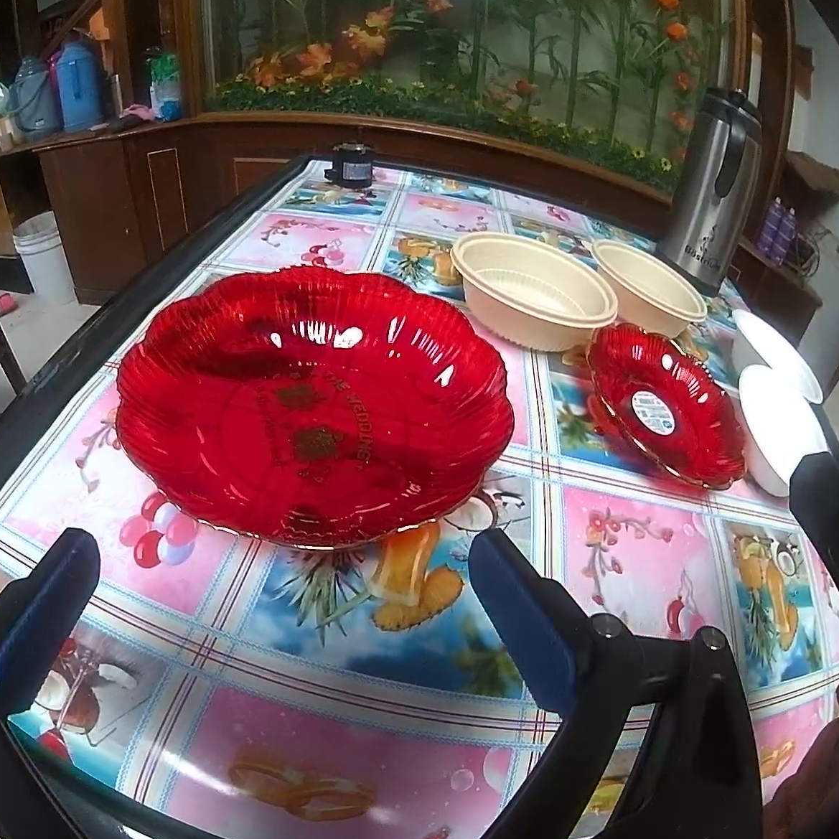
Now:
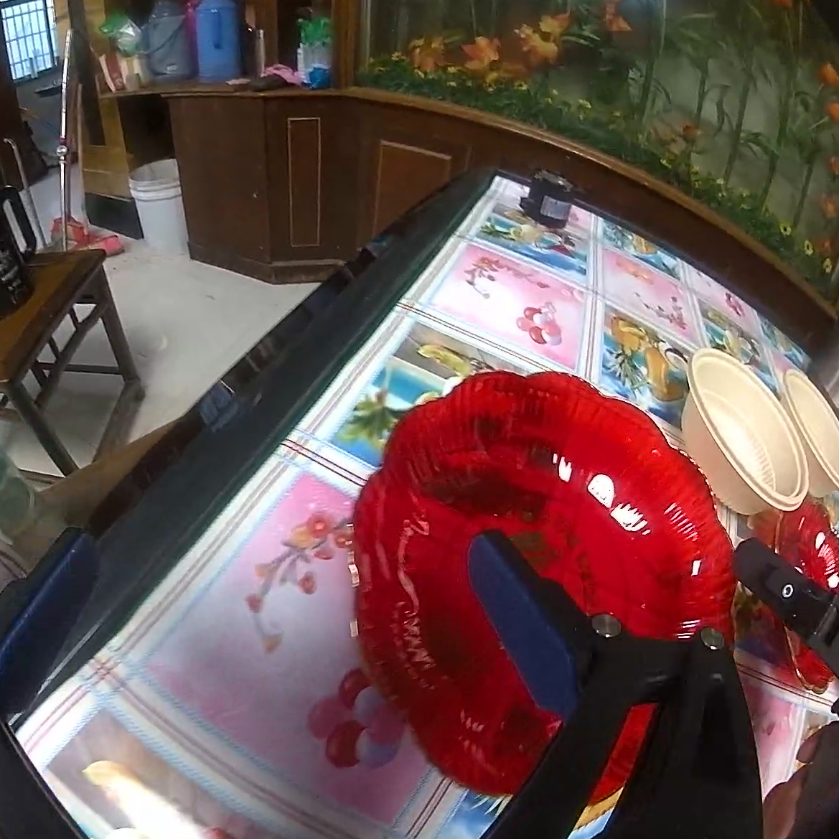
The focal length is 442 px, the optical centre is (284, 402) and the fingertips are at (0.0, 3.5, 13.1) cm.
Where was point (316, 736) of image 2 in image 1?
[126, 546]
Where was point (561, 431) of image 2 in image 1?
[307, 304]
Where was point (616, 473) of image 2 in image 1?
[364, 323]
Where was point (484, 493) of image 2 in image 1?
[251, 364]
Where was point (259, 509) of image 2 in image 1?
[85, 406]
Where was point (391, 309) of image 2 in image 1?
[193, 270]
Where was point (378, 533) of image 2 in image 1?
[147, 399]
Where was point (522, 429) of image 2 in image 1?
[269, 310]
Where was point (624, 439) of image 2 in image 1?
[365, 296]
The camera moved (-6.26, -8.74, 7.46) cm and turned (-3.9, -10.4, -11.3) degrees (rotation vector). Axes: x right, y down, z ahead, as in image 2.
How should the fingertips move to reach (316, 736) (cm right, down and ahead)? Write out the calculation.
Match in image 1: (126, 546)
Lens distortion: too large to triangulate
Depth by eye ≈ 13.6 cm
Right of the camera ≈ 1.3 cm
Down from the camera ≈ 13.1 cm
Offset = (right, down, depth) − fingertips = (1.3, 13.1, 13.6) − (0.0, 3.5, 13.1) = (1.3, 9.6, 0.5) cm
Between the fingers? no
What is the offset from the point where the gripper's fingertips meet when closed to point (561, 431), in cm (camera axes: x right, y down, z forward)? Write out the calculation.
Match in image 1: (307, 304)
Lens distortion: too large to triangulate
Depth by eye ≈ 20.4 cm
Right of the camera ≈ 14.9 cm
Down from the camera ≈ 1.6 cm
Offset = (right, down, depth) − fingertips = (14.9, 1.6, 20.4) − (0.0, 3.5, 13.1) = (14.9, -1.9, 7.3) cm
Between the fingers? no
